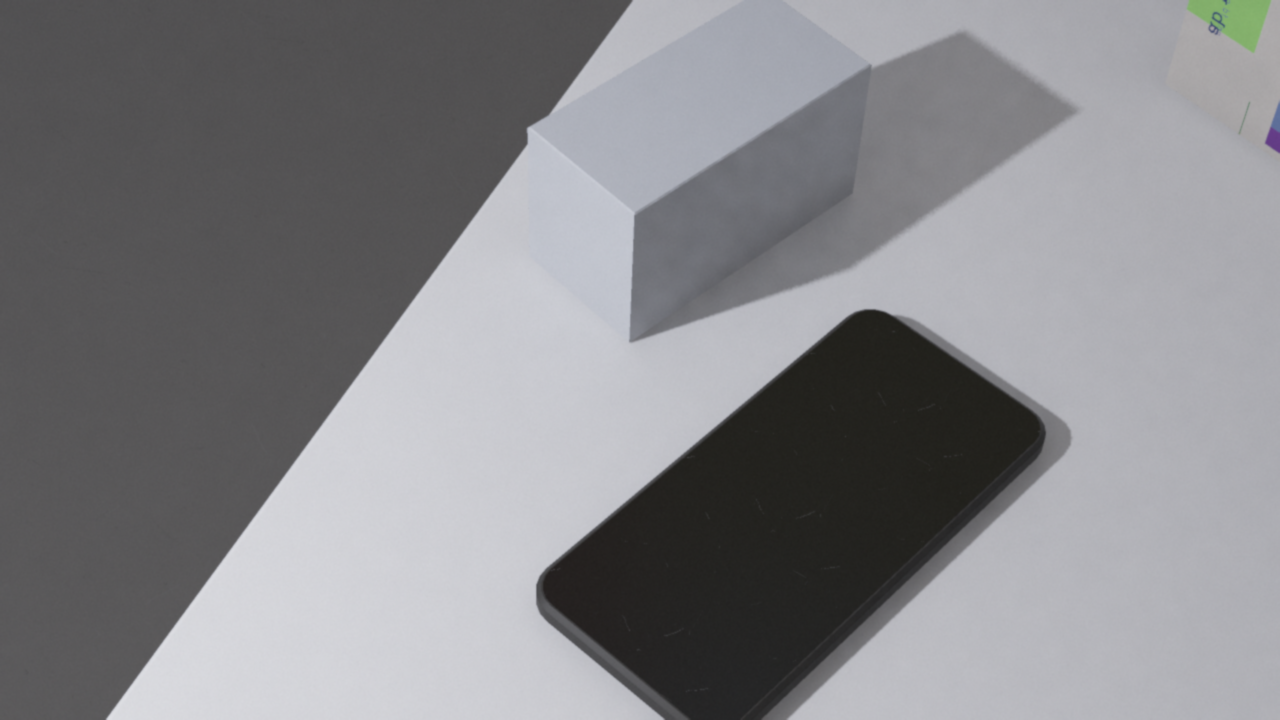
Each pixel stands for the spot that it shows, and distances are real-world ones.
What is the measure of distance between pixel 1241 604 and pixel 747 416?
15.4cm

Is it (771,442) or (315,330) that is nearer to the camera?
(771,442)

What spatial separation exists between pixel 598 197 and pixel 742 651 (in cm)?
14.4

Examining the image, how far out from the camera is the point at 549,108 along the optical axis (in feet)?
6.011

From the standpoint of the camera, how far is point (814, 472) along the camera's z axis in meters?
0.648

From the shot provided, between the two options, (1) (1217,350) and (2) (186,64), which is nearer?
(1) (1217,350)

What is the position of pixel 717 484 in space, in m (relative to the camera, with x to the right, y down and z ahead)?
(0.023, 0.037, 0.644)

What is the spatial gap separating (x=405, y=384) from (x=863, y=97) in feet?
0.563

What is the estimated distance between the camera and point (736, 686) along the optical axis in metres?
0.600

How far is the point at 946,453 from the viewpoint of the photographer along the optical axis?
25.76 inches

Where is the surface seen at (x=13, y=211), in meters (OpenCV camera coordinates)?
(-0.497, -0.118, 1.738)

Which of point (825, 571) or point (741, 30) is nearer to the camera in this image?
point (825, 571)

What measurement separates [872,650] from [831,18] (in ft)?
0.880

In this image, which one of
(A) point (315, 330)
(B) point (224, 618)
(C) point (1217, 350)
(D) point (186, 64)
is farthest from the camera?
(D) point (186, 64)

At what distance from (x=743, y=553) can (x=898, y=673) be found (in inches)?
2.19

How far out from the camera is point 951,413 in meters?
0.664

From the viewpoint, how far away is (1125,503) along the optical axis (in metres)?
0.654

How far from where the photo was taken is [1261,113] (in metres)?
0.744

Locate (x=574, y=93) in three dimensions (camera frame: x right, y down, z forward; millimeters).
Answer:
(-23, -93, 762)

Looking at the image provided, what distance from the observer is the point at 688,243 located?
2.221ft

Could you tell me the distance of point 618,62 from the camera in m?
0.773

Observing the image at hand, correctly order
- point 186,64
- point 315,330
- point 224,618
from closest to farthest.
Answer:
point 224,618
point 315,330
point 186,64

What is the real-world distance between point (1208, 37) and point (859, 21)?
123mm
